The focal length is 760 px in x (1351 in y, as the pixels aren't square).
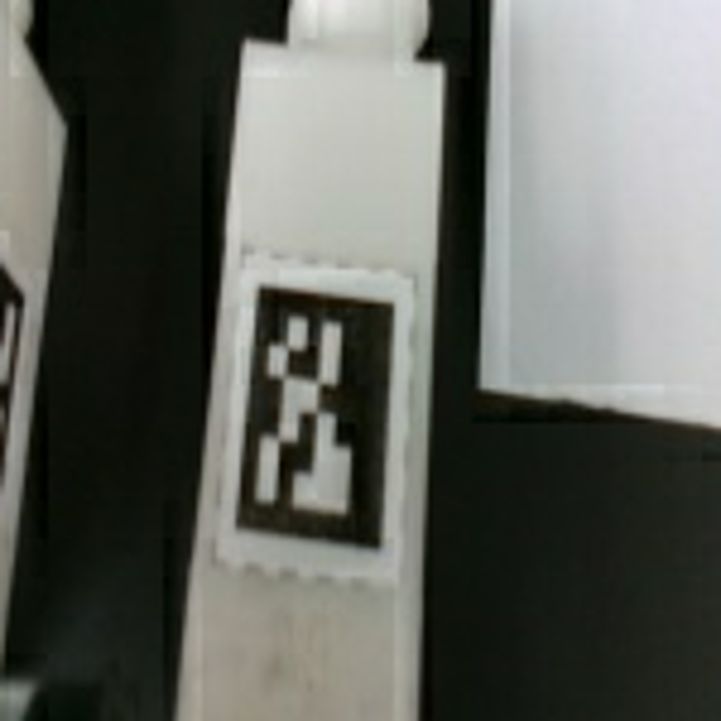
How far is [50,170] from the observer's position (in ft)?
0.468

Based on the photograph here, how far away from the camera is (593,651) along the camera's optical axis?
126 mm

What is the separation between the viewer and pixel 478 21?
149mm

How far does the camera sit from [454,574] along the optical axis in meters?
0.129

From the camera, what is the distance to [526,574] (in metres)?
0.129

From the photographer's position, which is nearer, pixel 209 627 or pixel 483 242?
pixel 209 627

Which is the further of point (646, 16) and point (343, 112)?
point (646, 16)

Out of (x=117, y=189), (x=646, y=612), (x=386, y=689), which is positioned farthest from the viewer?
(x=117, y=189)

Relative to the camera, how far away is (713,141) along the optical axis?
141mm

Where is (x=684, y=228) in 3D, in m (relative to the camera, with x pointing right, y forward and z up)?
(0.060, 0.138, 0.014)

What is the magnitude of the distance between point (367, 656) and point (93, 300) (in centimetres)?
7.2

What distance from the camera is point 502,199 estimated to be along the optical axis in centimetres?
14.1

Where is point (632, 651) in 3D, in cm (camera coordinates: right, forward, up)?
(4.5, 12.5, -2.7)

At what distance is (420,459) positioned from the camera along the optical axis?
0.103m

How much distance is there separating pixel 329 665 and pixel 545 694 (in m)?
0.044

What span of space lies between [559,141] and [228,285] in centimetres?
6.8

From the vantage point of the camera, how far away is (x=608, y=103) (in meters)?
0.144

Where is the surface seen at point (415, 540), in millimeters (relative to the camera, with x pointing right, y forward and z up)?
(7, 101, -14)

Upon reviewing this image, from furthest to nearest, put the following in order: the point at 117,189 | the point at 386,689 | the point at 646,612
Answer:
the point at 117,189
the point at 646,612
the point at 386,689

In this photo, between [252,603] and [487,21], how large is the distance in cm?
8.4

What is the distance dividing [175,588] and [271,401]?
0.121 feet

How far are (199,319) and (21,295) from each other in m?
0.029

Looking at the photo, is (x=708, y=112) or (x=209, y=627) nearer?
(x=209, y=627)
